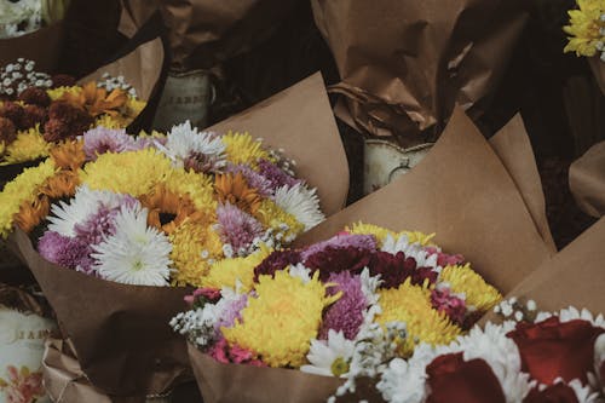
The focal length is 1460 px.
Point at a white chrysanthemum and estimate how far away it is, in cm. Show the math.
Location: (134, 251)
Opposite edges: (115, 219), (154, 285)
Size in pixels = sqrt((154 - 115)^2 + (285 - 219)^2) = 77 px
True size ≈ 8.0 cm
Depth = focal length * true size / size in pixels = 1460 * 8.0 / 77 = 151.7 cm
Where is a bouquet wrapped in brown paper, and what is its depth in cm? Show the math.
Location: (422, 203)
Opposite edges: (201, 381), (531, 160)
Size in pixels = sqrt((531 - 201)^2 + (381 - 160)^2) = 397 px
True size ≈ 42.8 cm
Depth = focal length * true size / size in pixels = 1460 * 42.8 / 397 = 157.4 cm
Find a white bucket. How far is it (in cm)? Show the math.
Location: (387, 162)
Opposite edges: (363, 173), (431, 143)
Size in pixels = sqrt((431 - 363)^2 + (173 - 143)^2) = 74 px
True size ≈ 9.8 cm
Depth = focal length * true size / size in pixels = 1460 * 9.8 / 74 = 193.4 cm
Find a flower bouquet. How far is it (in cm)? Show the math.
Location: (343, 276)
Opposite edges: (201, 381), (531, 185)
Size in pixels = sqrt((531 - 201)^2 + (381 - 185)^2) = 384 px
True size ≈ 37.8 cm
Depth = focal length * true size / size in pixels = 1460 * 37.8 / 384 = 143.7 cm
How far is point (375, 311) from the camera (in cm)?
136.6
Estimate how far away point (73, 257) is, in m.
1.551
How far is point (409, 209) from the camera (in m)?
1.612
